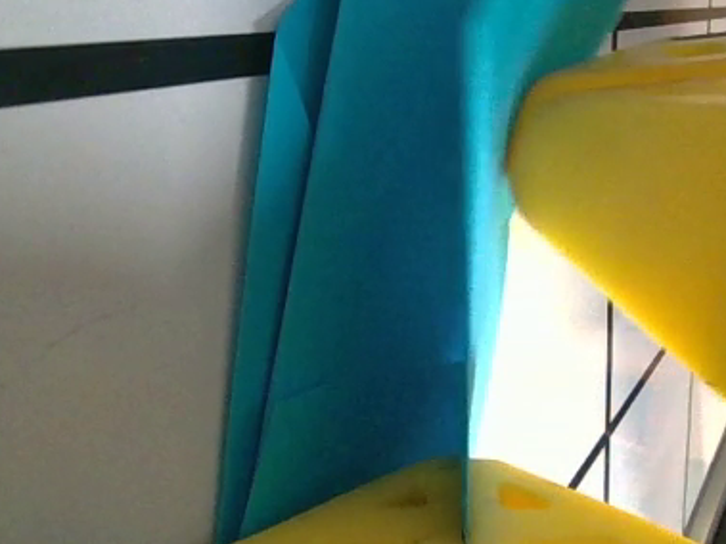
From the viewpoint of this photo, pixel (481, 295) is 95 millimeters away.
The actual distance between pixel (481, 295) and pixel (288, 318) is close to 27 millimeters.
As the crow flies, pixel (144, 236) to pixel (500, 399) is 82 millimeters.
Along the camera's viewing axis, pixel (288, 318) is 81 millimeters out.
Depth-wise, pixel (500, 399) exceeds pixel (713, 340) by 56 millimeters.
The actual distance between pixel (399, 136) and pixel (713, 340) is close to 40 millimeters.
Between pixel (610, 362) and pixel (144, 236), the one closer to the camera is pixel (144, 236).
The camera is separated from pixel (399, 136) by 82 millimeters.
